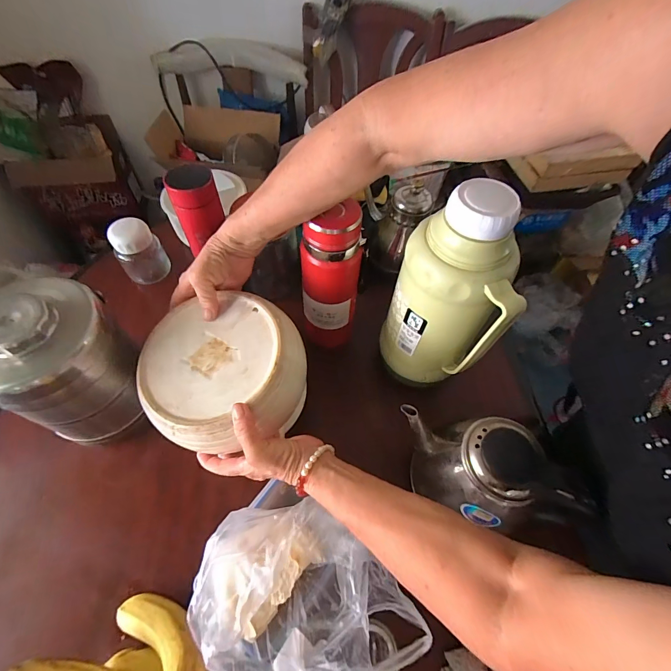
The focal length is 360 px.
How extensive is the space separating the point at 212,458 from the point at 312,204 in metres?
0.308

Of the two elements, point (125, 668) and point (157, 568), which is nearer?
point (125, 668)

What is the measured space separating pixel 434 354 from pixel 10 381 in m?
0.468

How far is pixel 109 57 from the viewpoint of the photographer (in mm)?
1102

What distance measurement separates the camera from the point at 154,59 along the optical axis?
1129 millimetres

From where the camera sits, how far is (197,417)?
0.376 meters

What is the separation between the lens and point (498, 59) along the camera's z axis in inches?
8.76

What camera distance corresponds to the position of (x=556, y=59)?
19.6 centimetres

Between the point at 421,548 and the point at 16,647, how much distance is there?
47.6cm

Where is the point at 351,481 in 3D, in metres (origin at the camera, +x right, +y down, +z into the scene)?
(0.015, 0.140, 0.340)

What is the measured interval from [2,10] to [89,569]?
1.410 metres

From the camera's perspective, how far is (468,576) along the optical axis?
0.817 feet

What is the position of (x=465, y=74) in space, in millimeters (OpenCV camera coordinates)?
(86, -173, 236)

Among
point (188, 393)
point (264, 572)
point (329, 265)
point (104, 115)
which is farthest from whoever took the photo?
point (104, 115)

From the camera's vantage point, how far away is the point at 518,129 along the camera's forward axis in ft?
0.724

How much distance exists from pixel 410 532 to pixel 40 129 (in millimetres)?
1630

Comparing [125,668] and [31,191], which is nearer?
[125,668]

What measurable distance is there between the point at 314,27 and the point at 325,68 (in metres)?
0.105

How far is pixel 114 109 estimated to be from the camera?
1.286 metres

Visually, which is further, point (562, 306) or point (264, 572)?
point (562, 306)

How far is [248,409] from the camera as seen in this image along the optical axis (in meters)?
0.364

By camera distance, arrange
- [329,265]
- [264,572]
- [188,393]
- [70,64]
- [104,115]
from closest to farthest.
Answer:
[264,572], [188,393], [329,265], [70,64], [104,115]

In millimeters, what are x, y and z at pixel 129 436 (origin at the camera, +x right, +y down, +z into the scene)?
(-285, 139, 491)
